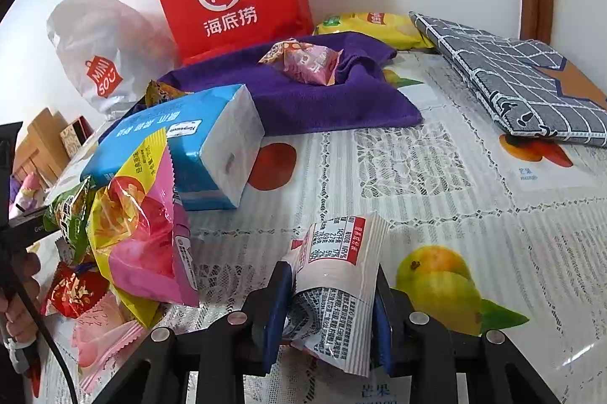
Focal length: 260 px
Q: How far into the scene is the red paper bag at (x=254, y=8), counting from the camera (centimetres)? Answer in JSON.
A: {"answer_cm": 28.8}
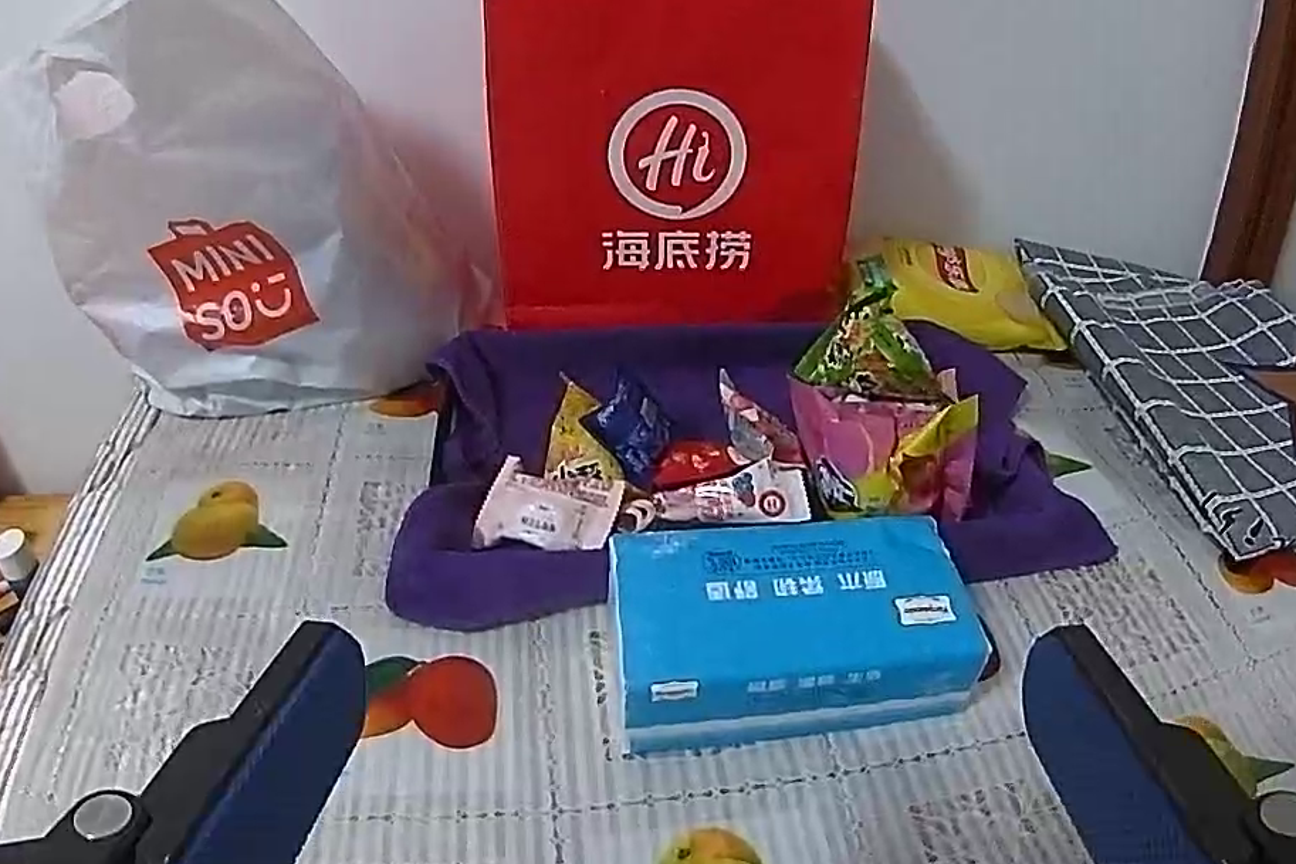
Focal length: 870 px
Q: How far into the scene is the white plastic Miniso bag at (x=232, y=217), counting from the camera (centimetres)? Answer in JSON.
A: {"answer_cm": 43.7}
